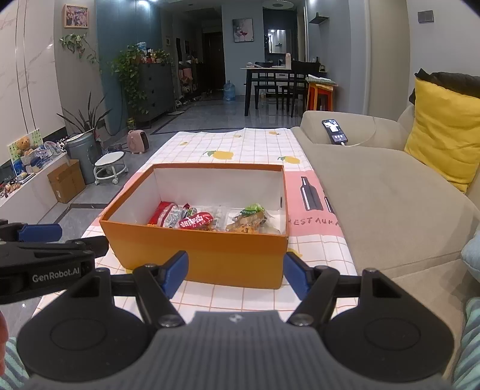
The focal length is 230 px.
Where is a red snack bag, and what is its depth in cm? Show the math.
Pixel: (199, 221)
Edge pixels: (180, 220), (212, 221)
Size in the image = sqrt((212 - 180)**2 + (221 - 220)**2) = 32 px
Real size ~ 6.5 cm
Distance = focal length * real size / size in the image = 230 * 6.5 / 32 = 46.7 cm
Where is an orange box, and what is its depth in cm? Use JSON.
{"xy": [222, 257], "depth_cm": 30.4}
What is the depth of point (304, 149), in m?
0.842
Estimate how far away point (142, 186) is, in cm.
44.3
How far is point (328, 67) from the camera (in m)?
2.541
